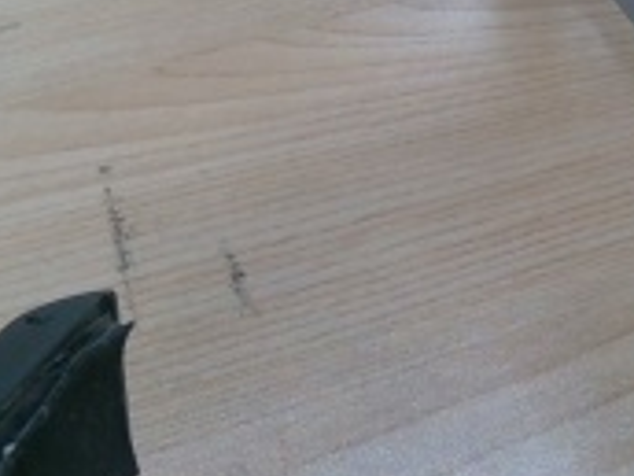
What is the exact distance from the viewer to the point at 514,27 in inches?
7.87

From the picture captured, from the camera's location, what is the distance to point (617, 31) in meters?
0.197

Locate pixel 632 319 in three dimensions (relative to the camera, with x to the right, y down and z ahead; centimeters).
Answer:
(6.1, 1.6, 15.1)

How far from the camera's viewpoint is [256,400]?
0.146m

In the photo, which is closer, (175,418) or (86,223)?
(175,418)

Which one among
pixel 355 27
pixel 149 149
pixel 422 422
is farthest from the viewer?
pixel 355 27

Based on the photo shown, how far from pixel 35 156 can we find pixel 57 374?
0.115 meters

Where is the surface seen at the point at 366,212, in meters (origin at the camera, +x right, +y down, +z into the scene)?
(0.011, -0.005, 0.169)

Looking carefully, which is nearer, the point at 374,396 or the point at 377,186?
the point at 374,396

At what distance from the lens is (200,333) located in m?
0.154

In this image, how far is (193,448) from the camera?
141mm

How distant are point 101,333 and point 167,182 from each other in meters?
0.091

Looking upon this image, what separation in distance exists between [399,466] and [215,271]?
54mm

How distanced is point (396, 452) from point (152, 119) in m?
0.096

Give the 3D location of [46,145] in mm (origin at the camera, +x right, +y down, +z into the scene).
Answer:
(-61, -21, 185)

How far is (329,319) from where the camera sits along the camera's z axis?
155mm

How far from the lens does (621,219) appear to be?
16.4cm

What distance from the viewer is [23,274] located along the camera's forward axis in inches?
6.48

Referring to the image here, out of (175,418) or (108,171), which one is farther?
(108,171)

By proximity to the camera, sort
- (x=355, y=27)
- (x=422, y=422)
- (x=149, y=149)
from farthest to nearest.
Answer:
(x=355, y=27), (x=149, y=149), (x=422, y=422)

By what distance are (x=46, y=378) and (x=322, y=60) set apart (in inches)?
5.27

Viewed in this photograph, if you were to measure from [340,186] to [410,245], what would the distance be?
0.021 m

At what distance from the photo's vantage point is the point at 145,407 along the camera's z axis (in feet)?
0.480
